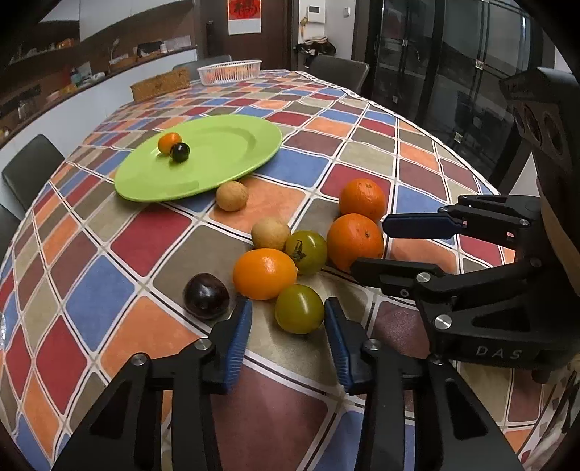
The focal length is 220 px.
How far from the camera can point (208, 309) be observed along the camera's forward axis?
11.9cm

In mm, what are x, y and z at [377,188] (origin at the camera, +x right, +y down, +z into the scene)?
(74, -47, 167)

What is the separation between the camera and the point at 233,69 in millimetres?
591

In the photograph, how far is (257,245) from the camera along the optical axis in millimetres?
148

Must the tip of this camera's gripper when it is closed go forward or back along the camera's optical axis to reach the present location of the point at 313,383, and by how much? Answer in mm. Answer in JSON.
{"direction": "back", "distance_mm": 24}

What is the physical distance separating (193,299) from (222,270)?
0.039 meters

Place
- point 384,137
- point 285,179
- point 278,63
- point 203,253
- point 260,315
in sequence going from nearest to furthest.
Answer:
point 260,315 < point 203,253 < point 285,179 < point 384,137 < point 278,63

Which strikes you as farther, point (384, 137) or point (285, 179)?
point (384, 137)

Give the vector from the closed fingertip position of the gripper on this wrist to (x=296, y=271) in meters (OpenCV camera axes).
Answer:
(0.006, -0.020, 0.003)

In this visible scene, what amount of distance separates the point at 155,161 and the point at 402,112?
5.706 ft

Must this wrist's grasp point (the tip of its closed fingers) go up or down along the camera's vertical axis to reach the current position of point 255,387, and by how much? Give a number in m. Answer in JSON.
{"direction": "down", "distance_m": 0.043}

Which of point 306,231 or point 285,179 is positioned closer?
point 306,231

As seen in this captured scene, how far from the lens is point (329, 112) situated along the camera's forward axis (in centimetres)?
38.2

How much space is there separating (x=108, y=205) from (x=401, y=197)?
33.9cm

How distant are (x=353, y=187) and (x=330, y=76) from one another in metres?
0.738

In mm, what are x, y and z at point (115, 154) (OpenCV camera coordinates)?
(-322, -171, 299)

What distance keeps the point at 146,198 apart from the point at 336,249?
17.1 centimetres

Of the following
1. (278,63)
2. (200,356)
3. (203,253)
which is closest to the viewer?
(200,356)

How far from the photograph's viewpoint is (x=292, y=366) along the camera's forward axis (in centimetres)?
11.3

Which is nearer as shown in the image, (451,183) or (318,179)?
(318,179)

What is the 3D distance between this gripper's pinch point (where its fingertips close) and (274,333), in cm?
1.9

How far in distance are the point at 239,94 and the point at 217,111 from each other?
16.3 centimetres

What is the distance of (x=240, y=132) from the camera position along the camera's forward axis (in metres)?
0.284

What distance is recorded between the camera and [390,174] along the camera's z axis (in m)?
0.238

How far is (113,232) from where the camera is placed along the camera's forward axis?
176mm

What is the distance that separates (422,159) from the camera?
0.917 feet

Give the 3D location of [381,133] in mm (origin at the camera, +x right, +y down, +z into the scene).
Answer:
(164, -196, 326)
